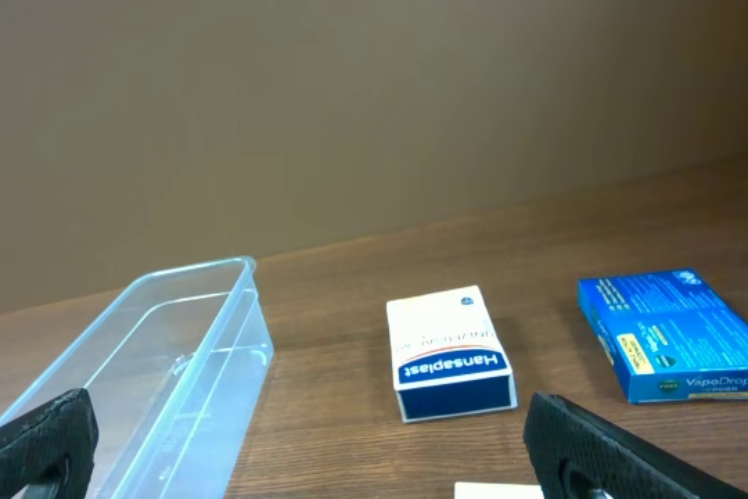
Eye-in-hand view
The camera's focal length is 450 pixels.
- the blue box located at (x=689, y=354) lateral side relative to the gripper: right
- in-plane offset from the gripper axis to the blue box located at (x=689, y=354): right: 226 mm, down: 103 mm
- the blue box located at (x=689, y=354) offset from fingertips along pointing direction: 153 mm
